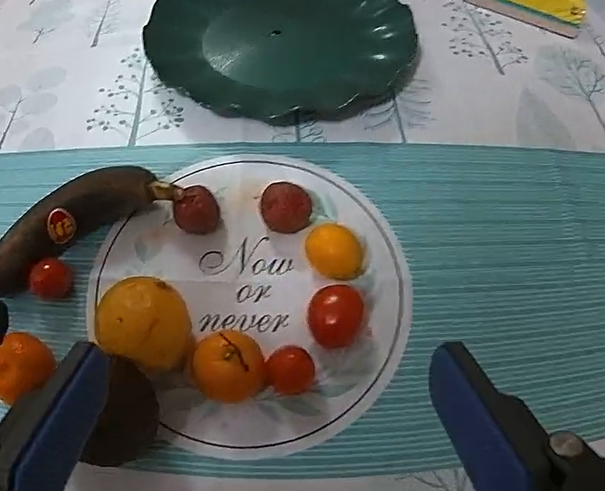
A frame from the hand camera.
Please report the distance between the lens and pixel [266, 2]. 16.3 in
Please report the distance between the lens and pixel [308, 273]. 11.5 in
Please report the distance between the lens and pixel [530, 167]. 13.3 in
